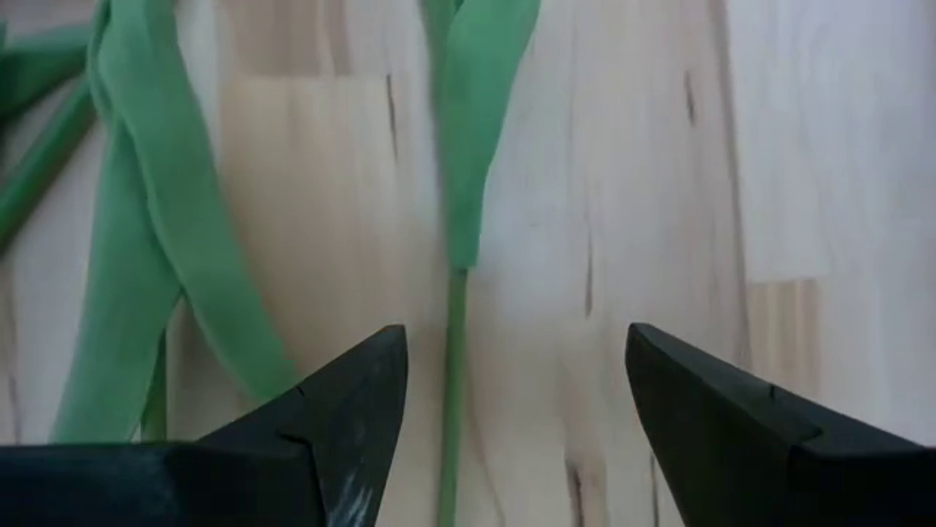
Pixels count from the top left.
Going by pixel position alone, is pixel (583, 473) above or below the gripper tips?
below
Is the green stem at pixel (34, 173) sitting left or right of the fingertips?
left
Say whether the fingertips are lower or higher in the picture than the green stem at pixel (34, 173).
lower
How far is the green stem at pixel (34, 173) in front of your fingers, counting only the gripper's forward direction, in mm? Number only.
5
